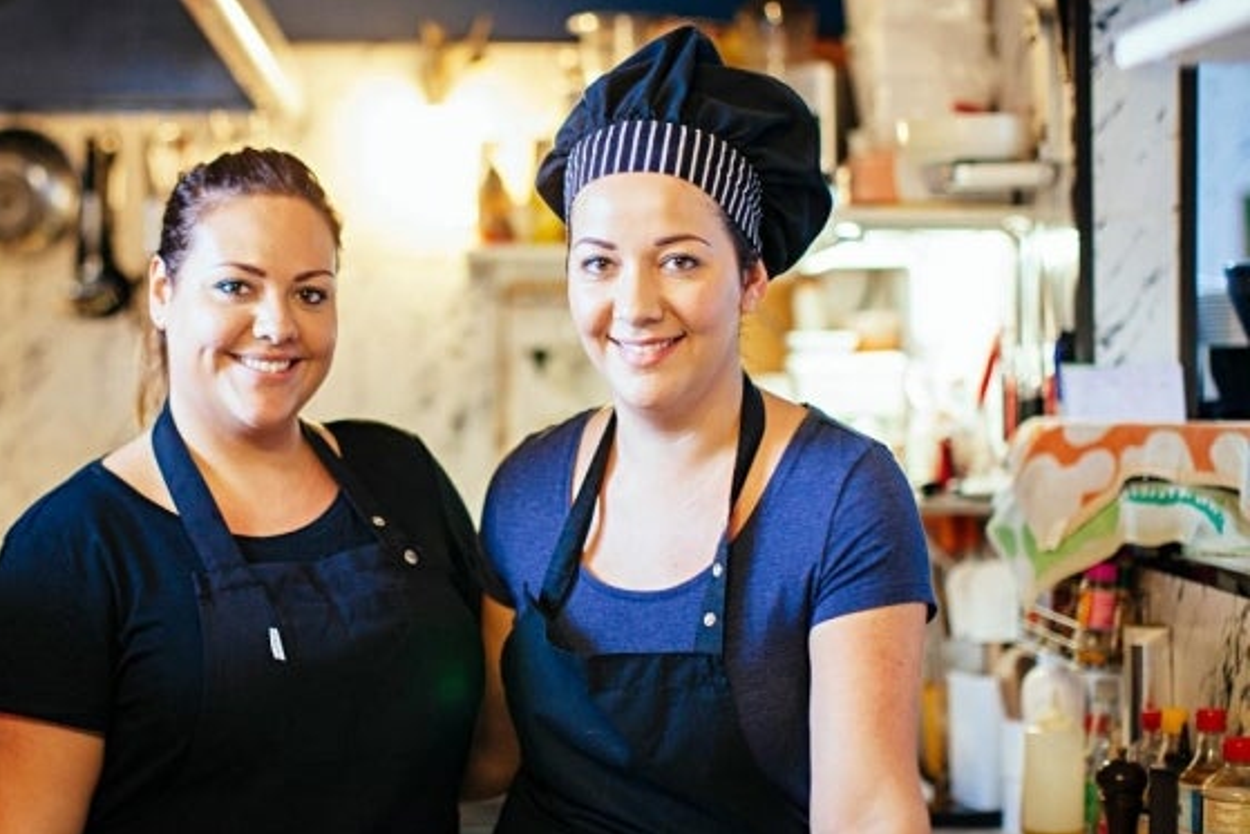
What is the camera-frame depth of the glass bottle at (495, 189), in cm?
409.4
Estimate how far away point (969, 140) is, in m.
2.94
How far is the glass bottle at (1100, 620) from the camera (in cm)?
237.5
